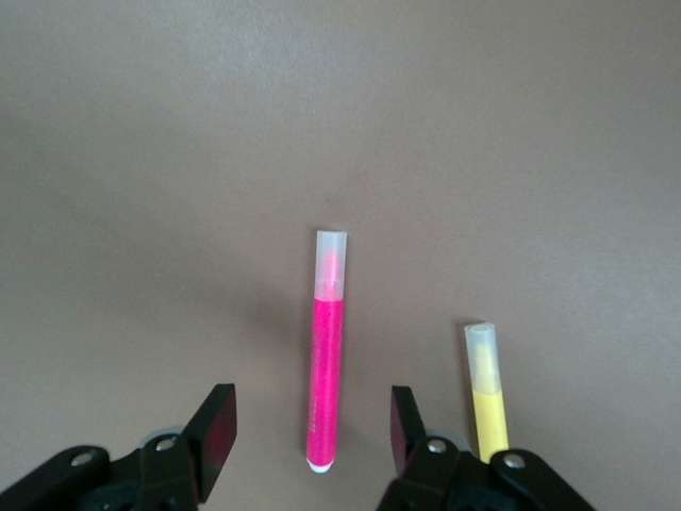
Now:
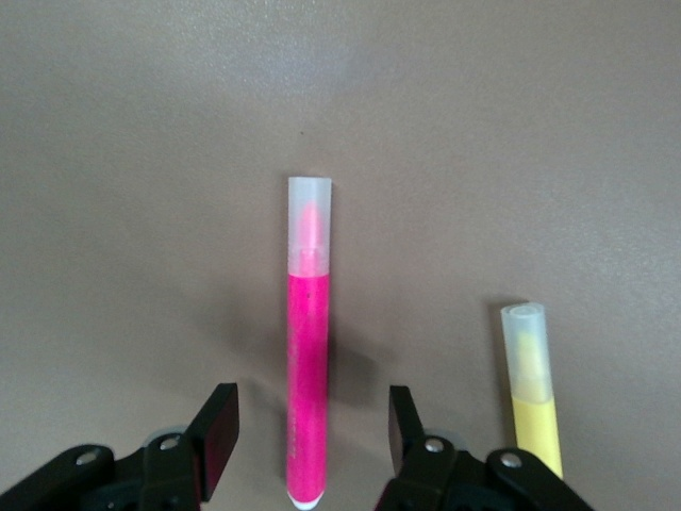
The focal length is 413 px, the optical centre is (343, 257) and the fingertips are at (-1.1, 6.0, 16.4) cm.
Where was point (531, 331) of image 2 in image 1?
[485, 343]
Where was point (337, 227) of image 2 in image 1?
[350, 266]
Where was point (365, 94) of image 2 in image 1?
[372, 174]
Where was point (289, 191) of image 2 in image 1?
[318, 241]
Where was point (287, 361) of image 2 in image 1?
[311, 360]
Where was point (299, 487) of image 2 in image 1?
[316, 454]
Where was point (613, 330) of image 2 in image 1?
[544, 343]
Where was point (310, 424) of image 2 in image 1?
[327, 408]
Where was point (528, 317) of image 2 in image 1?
[483, 333]
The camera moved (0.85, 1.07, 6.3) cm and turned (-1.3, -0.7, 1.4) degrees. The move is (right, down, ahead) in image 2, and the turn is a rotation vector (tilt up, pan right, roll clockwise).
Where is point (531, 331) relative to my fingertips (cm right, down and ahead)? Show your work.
In image 1: (485, 343)
Lens distortion: small
Corrected for the turn = (485, 343) rotated by (1.3, 0.7, -1.4) degrees = (492, 330)
Disparity in x = 492 − 531 = -39 px
Pixels from centre = 492 − 343 = 149 px
Depth = (focal length × move right − pixels from centre × move ahead) ÷ disparity = (413 × 0.85 − 149 × 6.3) ÷ (-39) = (351.05 − 938.7) ÷ (-39) = -587.65 ÷ (-39) = 15.1 cm
Right of the camera = (x − centre x) × depth ÷ focal length = (531 − 343) × 15.1 ÷ 413 = 6.9 cm
Down from the camera = (y − centre y) × depth ÷ focal length = (331 − 257) × 15.1 ÷ 413 = 2.7 cm
From the fingertips = (right, down, depth) − fingertips = (6.9, 2.7, 15.1) − (-1.1, 6.0, 16.4) = (8.0, -3.3, -1.3) cm
Between the fingers? no
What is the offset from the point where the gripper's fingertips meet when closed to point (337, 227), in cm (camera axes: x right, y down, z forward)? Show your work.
In image 1: (350, 266)
Lens distortion: small
Corrected for the turn = (350, 266) rotated by (1.3, 0.7, -1.4) degrees = (355, 256)
Disparity in y = 256 − 227 = 29 px
Pixels from centre = 256 − 257 = -1 px
Depth = (focal length × move down − pixels from centre × move ahead) ÷ disparity = (413 × 1.07 − (-1) × 6.3) ÷ 29 = (441.91 − (-6.3)) ÷ 29 = 448.21 ÷ 29 = 15.5 cm
Right of the camera = (x − centre x) × depth ÷ focal length = (337 − 343) × 15.5 ÷ 413 = -0.2 cm
Down from the camera = (y − centre y) × depth ÷ focal length = (227 − 257) × 15.5 ÷ 413 = -1.1 cm
From the fingertips = (right, down, depth) − fingertips = (-0.2, -1.1, 15.5) − (-1.1, 6.0, 16.4) = (0.9, -7.1, -0.9) cm
Between the fingers? no
